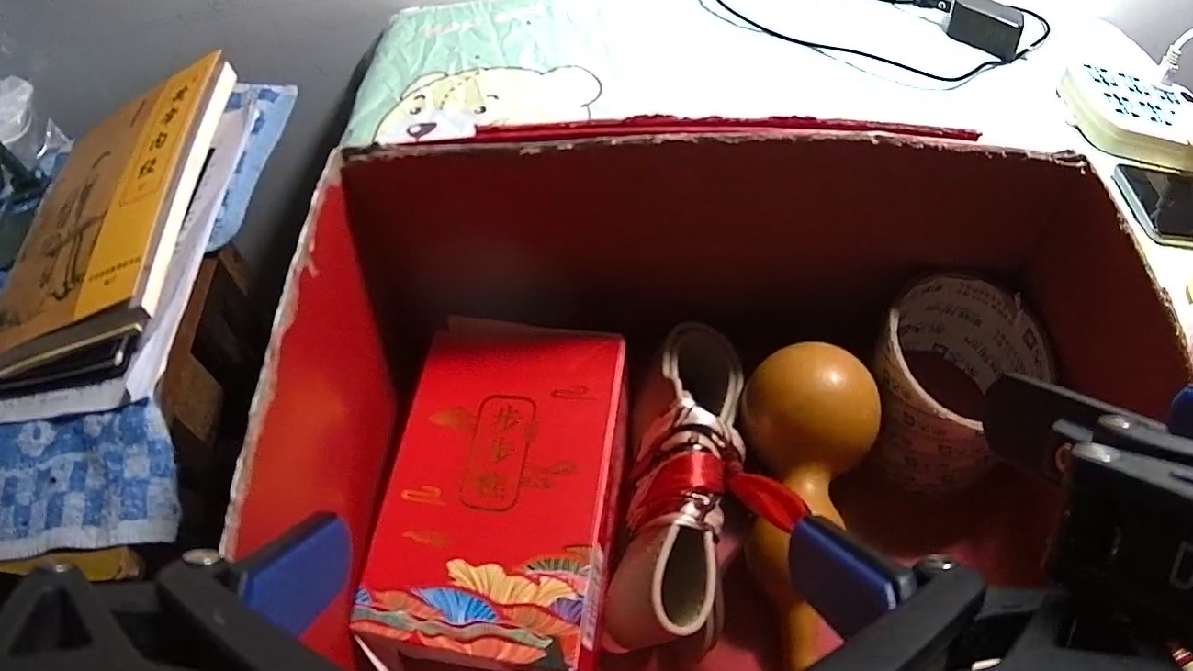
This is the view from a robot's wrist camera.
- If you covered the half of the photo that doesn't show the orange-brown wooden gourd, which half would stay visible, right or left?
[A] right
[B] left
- A
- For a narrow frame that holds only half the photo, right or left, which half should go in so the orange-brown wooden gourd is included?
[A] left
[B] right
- B
